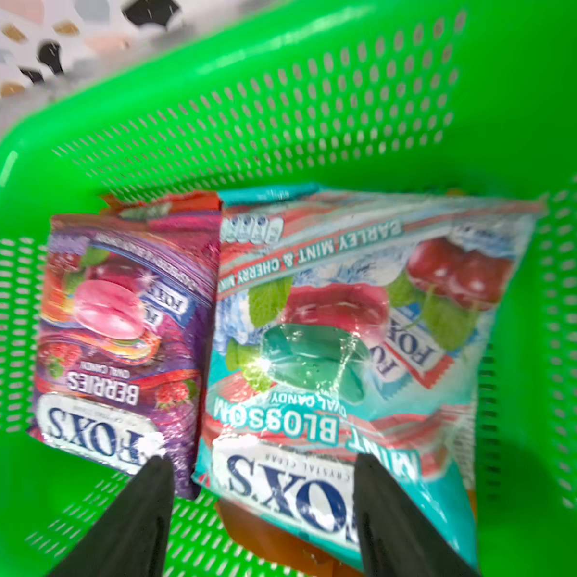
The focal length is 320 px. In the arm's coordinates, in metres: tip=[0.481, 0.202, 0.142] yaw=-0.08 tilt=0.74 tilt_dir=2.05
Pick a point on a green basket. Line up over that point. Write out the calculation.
Green basket: at (566, 103)
Where the gripper would land: (314, 431)
Offset right in the image ≈ 0.098 m
Offset up in the image ≈ 0.119 m
Image right, in the arm's axes = (cos(yaw), sin(yaw)) = (cos(-0.08), sin(-0.08)) = (0.997, -0.080)
Image up, in the arm's axes = (-sin(yaw), cos(yaw)) = (0.080, 0.997)
Move = offset right · image right + offset up · image up = 0.098 · (0.997, -0.080) + 0.119 · (0.080, 0.997) = (0.107, 0.111) m
Goal = tip + move = (0.481, 0.202) + (0.107, 0.111) = (0.588, 0.313) m
Distance to move = √(0.107² + 0.111²) = 0.154 m
Already lined up (within 0.02 m)? 0.154 ≥ 0.02, so no
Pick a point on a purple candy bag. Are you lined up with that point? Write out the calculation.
Purple candy bag: at (131, 273)
Where the gripper would land: (314, 431)
Offset right in the image ≈ -0.109 m
Offset up in the image ≈ 0.072 m
Image right, in the arm's axes = (cos(yaw), sin(yaw)) = (cos(-0.08), sin(-0.08)) = (0.997, -0.080)
Image up, in the arm's axes = (-sin(yaw), cos(yaw)) = (0.080, 0.997)
Move = offset right · image right + offset up · image up = -0.109 · (0.997, -0.080) + 0.072 · (0.080, 0.997) = (-0.103, 0.081) m
Goal = tip + move = (0.481, 0.202) + (-0.103, 0.081) = (0.378, 0.283) m
Distance to move = √((-0.103)² + 0.081²) = 0.131 m
Lined up (within 0.02 m)? 0.131 ≥ 0.02, so no
